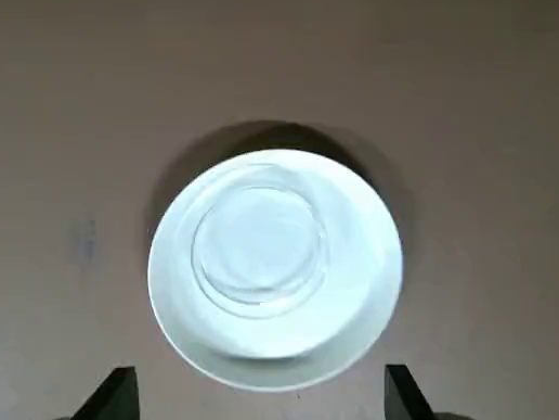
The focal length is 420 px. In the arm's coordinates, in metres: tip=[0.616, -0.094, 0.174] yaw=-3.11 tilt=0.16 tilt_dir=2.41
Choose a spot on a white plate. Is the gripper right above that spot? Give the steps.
White plate: pixel (275, 258)
Going straight down, the gripper lands at: (251, 247)
Gap right in the picture: about 0.018 m
Gap up in the picture: about -0.010 m
Picture right, in the arm's axes = (cos(yaw), sin(yaw)) = (cos(-3.11), sin(-3.11)) = (-1.000, -0.032)
Picture up, in the arm's axes = (-sin(yaw), cos(yaw)) = (0.032, -1.000)
Move = gap right * picture right + gap up * picture up = 0.018 * (-1.000, -0.032) + (-0.010) * (0.032, -1.000) = (-0.018, 0.009) m
Target = tip + move = (0.616, -0.094) + (-0.018, 0.009) = (0.598, -0.085) m
Distance to move = sqrt((-0.018)^2 + 0.009^2) = 0.02012 m
Lined up (within 0.02 m)? 0.02012 >= 0.02, so no
